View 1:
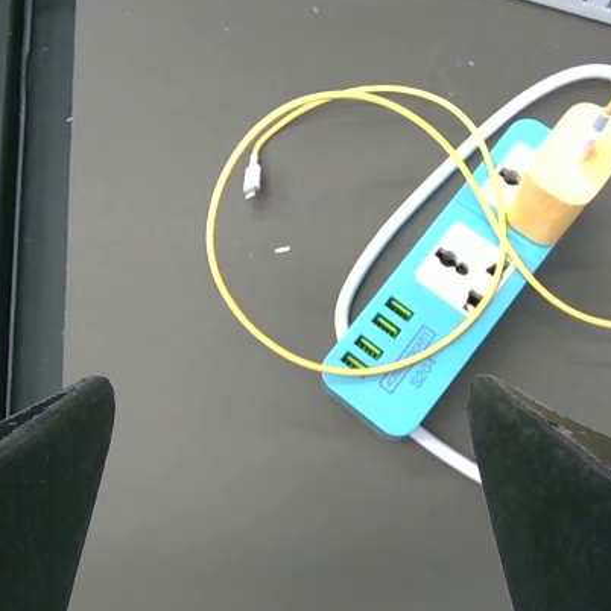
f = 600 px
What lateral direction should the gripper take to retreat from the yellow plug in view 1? left
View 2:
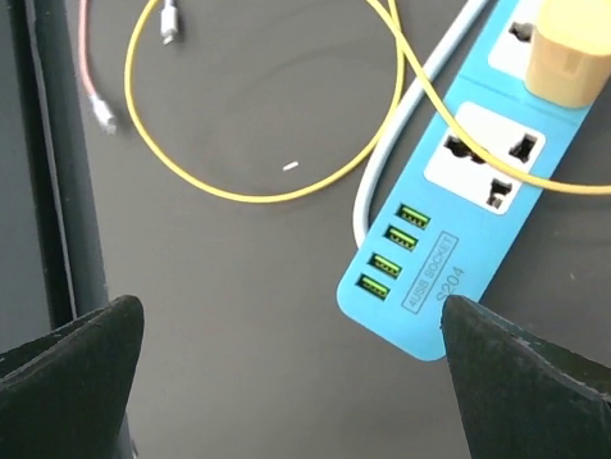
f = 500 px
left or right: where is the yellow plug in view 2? right
